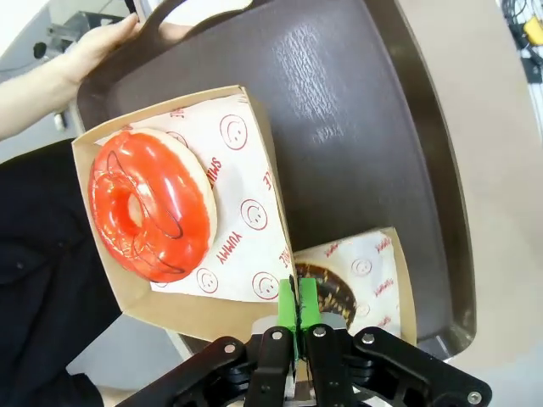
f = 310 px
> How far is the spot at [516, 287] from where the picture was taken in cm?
~45.4 cm
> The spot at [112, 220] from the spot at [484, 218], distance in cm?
~53.1 cm
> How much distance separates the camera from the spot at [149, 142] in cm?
~13.5 cm
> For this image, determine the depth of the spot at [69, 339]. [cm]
~42.0 cm
